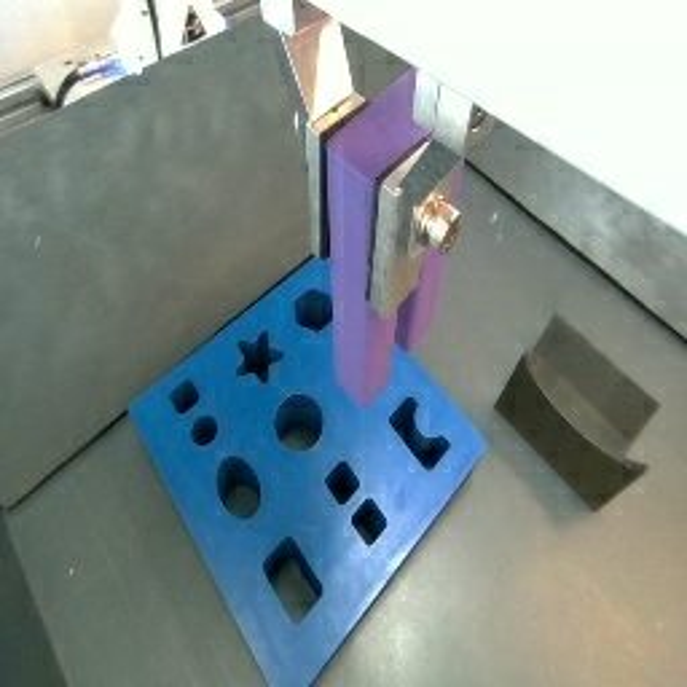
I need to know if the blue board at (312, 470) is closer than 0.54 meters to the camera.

Yes

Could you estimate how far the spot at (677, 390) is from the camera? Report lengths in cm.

47.1

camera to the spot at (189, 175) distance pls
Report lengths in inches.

16.8

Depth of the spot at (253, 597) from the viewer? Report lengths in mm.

310

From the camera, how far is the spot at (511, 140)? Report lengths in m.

0.589

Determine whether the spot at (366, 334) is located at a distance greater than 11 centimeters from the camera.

Yes

